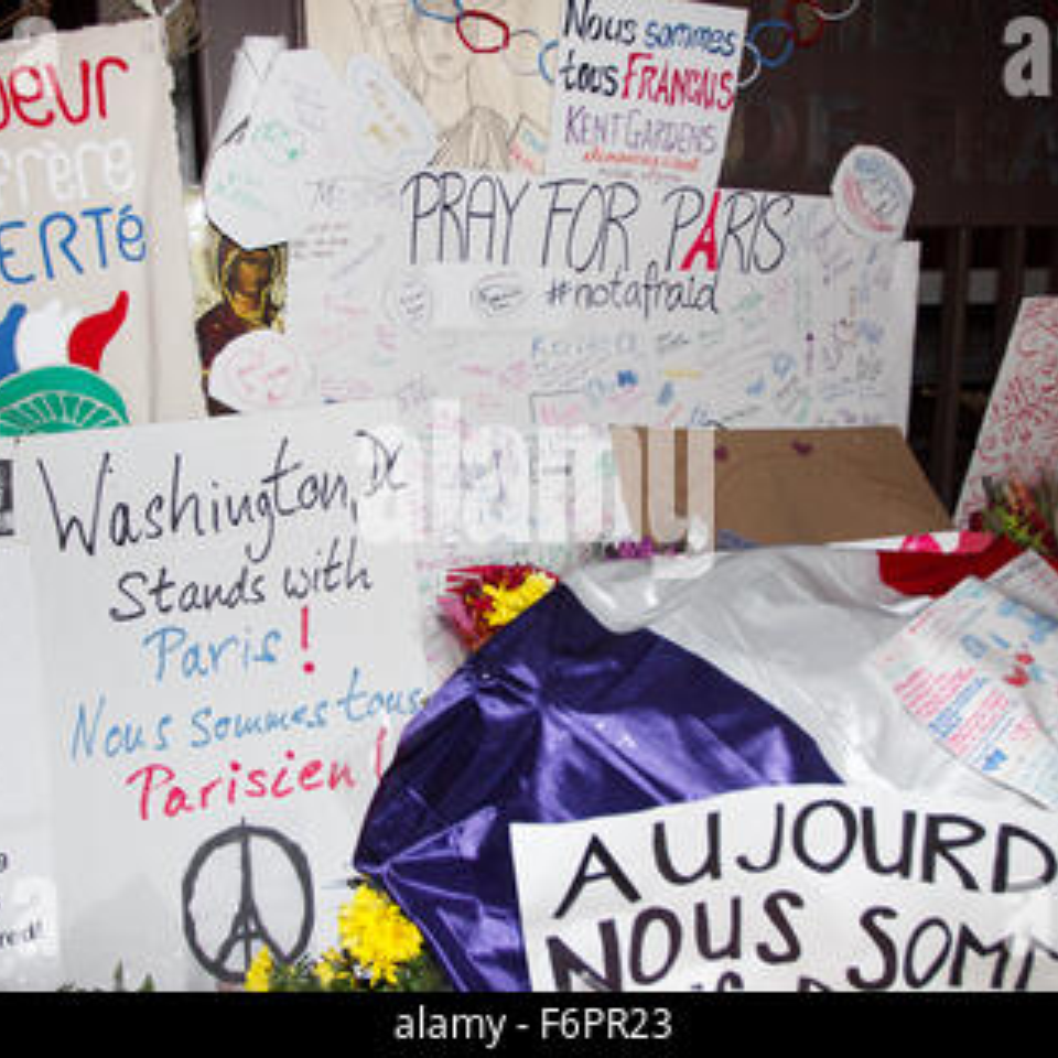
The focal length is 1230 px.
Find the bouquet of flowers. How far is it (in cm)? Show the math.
Position in the image: (358, 953)
Edge pixels: (246, 980), (424, 943)
Span in the image = √((424 - 246)² + (980 - 943)²) = 182 px
Actual span ≈ 17.3 cm
Distance from the camera = focal length · actual span / span in the image = 1230 · 17.3 / 182 = 116.9 cm
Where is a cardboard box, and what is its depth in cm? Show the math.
Position in the image: (778, 484)
Edge pixels: (619, 474), (937, 497)
Span in the image = √((937 - 619)² + (497 - 474)²) = 319 px
Actual span ≈ 41.2 cm
Distance from the camera = focal length · actual span / span in the image = 1230 · 41.2 / 319 = 158.9 cm
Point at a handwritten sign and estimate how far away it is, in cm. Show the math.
Position in the image: (613, 302)
Edge pixels: (295, 289), (910, 322)
Span in the image = √((910 - 295)² + (322 - 289)²) = 616 px
Actual span ≈ 73.8 cm
Distance from the camera = focal length · actual span / span in the image = 1230 · 73.8 / 616 = 147.4 cm
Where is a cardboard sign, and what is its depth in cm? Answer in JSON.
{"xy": [104, 695], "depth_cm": 124.8}
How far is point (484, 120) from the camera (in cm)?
137.5
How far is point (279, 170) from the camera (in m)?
1.295
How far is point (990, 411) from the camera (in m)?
1.727
